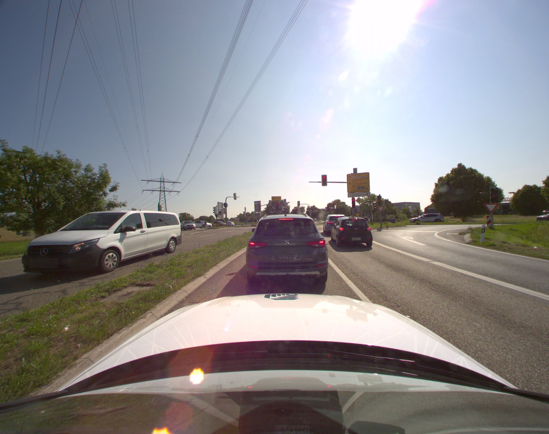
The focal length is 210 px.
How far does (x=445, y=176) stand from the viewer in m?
39.6

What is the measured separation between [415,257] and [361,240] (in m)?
2.60

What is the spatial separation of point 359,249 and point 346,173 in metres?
17.2

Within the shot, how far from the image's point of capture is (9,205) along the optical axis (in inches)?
442

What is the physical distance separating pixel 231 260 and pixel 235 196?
114 feet

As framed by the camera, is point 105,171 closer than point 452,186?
Yes

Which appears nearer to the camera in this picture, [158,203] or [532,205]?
[158,203]

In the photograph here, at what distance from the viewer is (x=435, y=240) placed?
463 inches

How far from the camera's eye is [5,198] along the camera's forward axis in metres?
10.6

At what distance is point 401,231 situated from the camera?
1807 cm

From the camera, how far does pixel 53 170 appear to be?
1101 cm

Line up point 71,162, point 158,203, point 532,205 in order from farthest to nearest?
point 532,205
point 158,203
point 71,162

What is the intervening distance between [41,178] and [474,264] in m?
18.7

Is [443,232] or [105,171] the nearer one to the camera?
[105,171]

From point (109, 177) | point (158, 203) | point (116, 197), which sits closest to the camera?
point (109, 177)

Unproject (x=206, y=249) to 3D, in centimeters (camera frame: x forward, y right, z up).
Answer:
(900, -314, -146)

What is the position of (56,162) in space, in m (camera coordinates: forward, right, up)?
(11.14, -12.03, 2.88)

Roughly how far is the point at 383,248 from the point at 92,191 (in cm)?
1812

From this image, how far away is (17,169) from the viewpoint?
10341mm

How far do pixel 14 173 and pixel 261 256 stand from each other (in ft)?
48.6

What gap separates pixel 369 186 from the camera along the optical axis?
77.7 ft

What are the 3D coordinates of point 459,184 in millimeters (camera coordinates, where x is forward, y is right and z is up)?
(35596, 31386, 5308)

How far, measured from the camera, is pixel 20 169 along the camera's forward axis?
10239 mm
